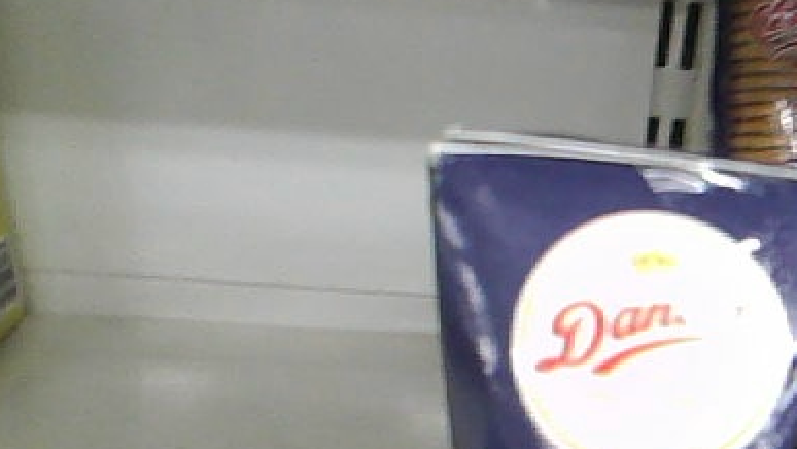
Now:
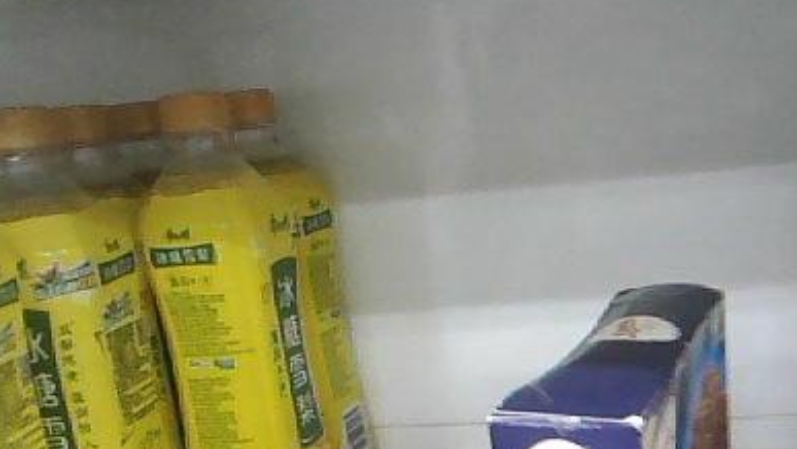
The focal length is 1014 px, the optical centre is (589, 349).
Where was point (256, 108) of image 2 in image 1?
out of view
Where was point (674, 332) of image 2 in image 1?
hidden
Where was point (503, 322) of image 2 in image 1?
[228, 152]
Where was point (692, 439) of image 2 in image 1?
hidden
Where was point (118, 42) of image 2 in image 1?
out of view
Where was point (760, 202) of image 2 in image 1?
[584, 49]
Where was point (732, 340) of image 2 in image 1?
hidden
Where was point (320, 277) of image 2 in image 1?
out of view
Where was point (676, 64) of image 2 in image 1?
out of view
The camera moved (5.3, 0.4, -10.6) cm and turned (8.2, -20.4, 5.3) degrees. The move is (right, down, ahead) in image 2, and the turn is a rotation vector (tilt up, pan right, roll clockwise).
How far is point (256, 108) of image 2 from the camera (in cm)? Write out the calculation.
Same point in image 1: out of view, so can't triangulate
Depth: about 51.4 cm
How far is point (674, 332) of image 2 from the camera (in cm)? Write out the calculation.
Same point in image 1: hidden, so can't triangulate
Depth: about 32.7 cm
